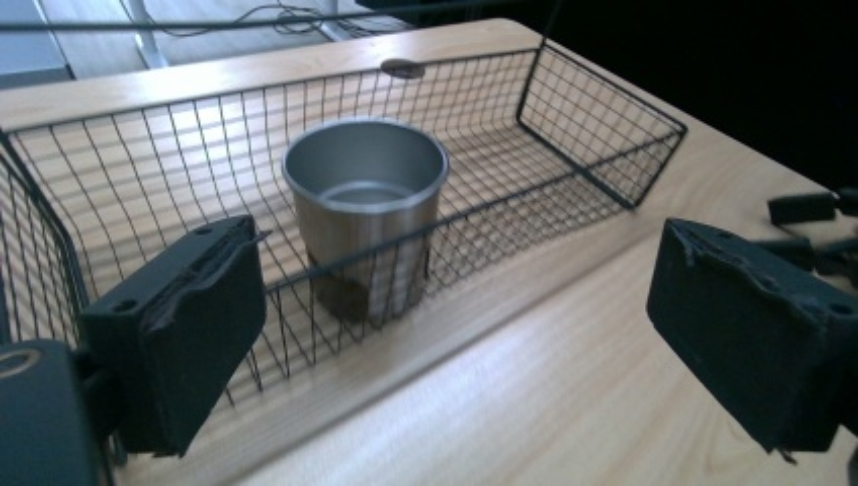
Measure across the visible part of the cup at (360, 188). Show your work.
True size ≈ 10.7 cm
Edges: (331, 312), (377, 119)
Size in the image = √((377 − 331)² + (312 − 119)²) = 198 px
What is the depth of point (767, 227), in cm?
36.8
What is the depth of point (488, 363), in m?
0.24
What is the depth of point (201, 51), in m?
1.74
